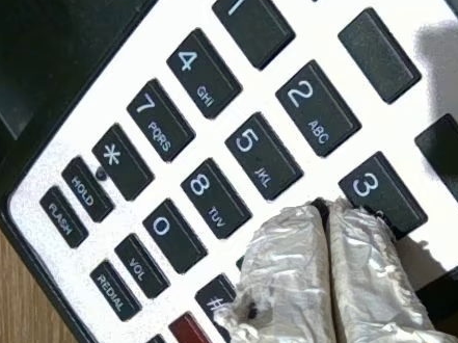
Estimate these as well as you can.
What's the camera's distance to the red key near (191, 339)?
=> Roughly 6 inches.
What's the depth to the keypad near (325, 121)?
=> Roughly 5 inches.
